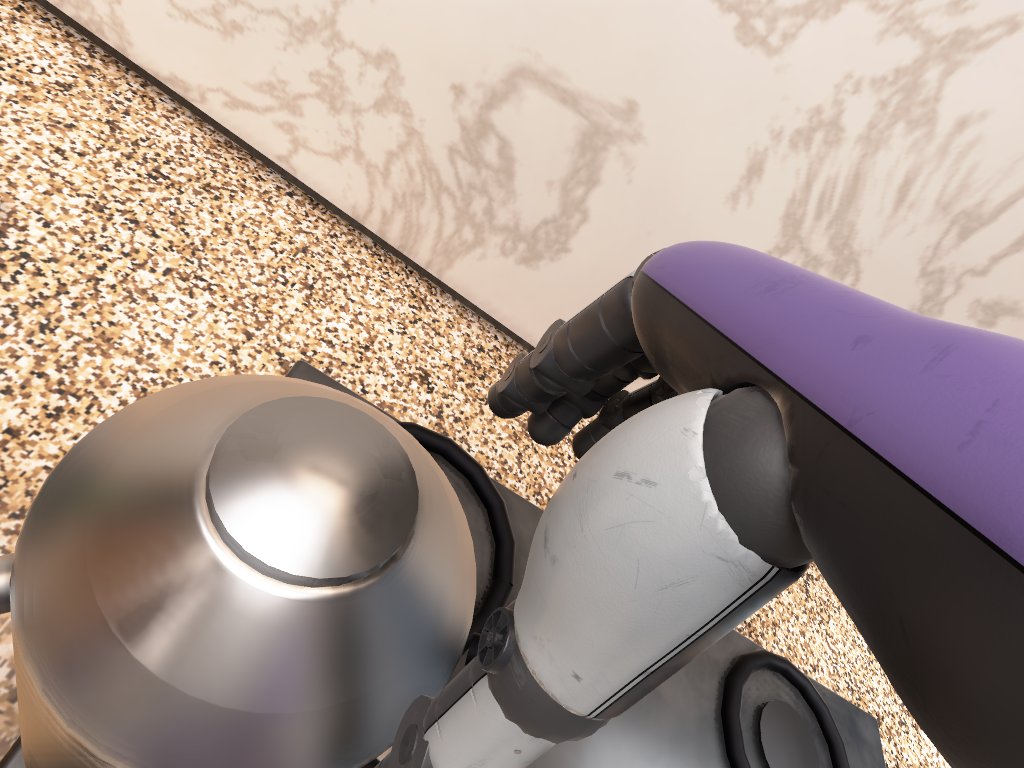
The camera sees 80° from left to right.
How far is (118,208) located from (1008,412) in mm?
681

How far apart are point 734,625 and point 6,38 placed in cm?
82.1

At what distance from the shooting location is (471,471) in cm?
62.4

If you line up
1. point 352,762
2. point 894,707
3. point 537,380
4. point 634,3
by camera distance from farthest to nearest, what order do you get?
point 894,707 → point 634,3 → point 537,380 → point 352,762

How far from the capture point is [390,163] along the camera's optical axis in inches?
26.17

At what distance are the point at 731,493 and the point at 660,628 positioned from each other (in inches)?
1.38

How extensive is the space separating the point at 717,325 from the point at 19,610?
243 millimetres

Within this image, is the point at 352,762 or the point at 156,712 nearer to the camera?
the point at 156,712

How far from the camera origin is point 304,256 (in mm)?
677

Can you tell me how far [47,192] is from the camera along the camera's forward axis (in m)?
0.54

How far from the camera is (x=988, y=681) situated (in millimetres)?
77

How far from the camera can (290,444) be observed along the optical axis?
22.5 centimetres

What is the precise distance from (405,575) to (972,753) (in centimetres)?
19.2

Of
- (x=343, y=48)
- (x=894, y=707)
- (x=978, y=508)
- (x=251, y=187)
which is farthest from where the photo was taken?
(x=894, y=707)

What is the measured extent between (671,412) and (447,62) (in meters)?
0.55

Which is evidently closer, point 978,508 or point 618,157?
point 978,508

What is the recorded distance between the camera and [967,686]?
79mm

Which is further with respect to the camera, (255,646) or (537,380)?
(537,380)

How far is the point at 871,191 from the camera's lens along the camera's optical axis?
57.1cm

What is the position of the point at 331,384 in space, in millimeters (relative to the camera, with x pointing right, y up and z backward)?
(-177, 0, -595)

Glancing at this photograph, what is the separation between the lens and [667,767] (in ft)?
1.93

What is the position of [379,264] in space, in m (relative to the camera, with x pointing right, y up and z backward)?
(-0.161, 0.145, -0.739)

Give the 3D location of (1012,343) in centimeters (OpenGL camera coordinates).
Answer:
(8.2, 0.7, -9.9)
